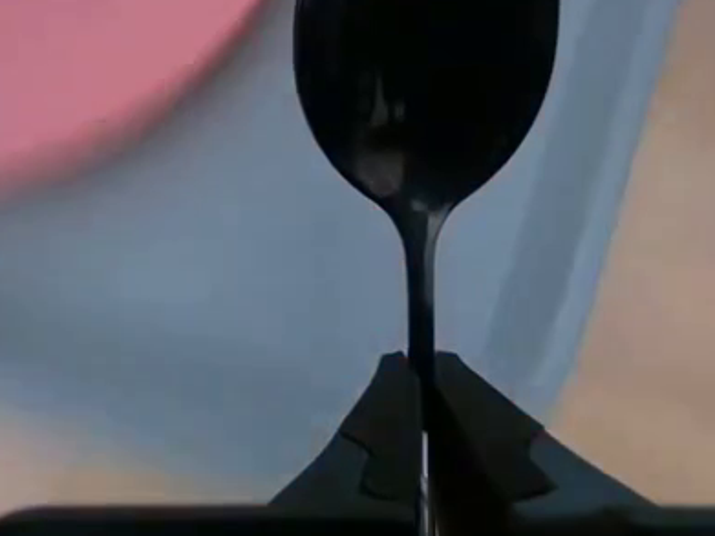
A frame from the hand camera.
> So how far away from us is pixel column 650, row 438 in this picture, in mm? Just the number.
218
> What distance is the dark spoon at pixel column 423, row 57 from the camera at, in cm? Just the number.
9.4
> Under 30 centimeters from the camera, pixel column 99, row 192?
yes
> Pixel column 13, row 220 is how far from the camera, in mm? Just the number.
182
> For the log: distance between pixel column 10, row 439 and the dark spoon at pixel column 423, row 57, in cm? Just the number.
16.6
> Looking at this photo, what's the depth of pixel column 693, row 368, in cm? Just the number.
22.2
